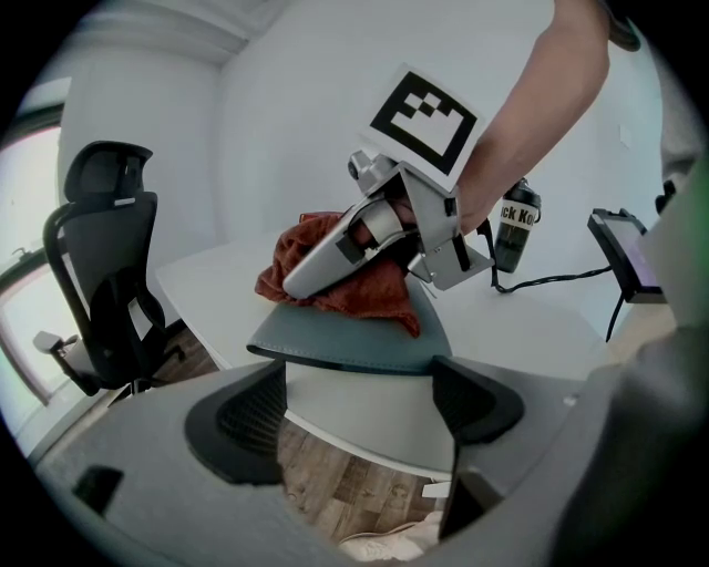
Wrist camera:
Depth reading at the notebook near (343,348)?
11.7 cm or so.
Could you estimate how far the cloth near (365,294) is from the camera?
The camera is 13.6 cm from the cloth near (365,294).
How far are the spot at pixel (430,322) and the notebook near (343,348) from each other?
About 6.4 cm, straight-line.
